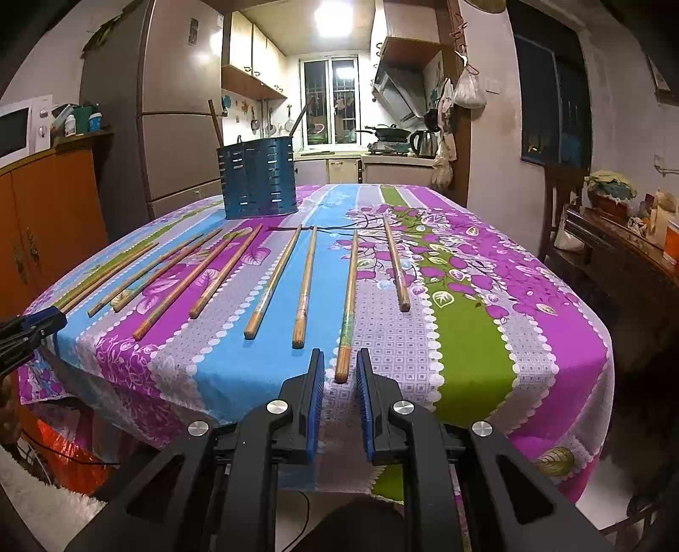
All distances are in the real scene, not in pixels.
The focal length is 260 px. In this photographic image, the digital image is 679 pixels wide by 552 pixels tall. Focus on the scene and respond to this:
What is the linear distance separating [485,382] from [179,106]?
1259 millimetres

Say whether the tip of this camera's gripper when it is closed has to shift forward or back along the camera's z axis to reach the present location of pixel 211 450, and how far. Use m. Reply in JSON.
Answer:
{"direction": "back", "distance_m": 0.071}

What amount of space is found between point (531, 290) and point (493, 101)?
4.814ft

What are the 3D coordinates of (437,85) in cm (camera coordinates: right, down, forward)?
(72.0, -147.7, 135.7)

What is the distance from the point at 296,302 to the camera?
19.1 cm

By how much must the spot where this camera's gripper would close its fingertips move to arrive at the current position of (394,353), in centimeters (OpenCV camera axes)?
(3.0, -0.1, 1.0)

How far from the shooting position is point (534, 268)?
0.223 metres

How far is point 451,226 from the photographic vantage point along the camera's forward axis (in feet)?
1.134

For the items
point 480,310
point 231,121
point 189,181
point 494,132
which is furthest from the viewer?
point 231,121

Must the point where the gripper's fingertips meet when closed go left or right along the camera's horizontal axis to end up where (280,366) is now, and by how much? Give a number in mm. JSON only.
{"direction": "left", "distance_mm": 32}

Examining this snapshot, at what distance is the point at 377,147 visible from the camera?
1.931m

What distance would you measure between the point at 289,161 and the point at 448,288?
0.349 metres

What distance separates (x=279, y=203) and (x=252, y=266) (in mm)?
217

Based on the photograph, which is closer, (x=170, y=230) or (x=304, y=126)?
(x=170, y=230)

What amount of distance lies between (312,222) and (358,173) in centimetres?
266.4

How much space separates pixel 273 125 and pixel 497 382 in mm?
3703

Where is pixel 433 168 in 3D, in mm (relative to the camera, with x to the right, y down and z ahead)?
(605, -773, 1465)

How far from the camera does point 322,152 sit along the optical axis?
9.831 ft

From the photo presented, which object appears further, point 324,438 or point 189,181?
point 189,181

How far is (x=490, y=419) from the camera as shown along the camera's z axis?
0.120 meters

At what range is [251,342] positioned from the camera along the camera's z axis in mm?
153

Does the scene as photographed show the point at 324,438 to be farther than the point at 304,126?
No

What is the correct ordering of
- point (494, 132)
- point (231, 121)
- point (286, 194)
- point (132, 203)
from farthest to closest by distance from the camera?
point (231, 121), point (494, 132), point (132, 203), point (286, 194)

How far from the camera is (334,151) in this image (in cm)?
307.5

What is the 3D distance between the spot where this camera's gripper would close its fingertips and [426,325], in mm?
64

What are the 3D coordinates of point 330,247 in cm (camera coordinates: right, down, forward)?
(-0.8, -4.6, 28.6)

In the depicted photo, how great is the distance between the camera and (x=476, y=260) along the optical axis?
0.776 ft
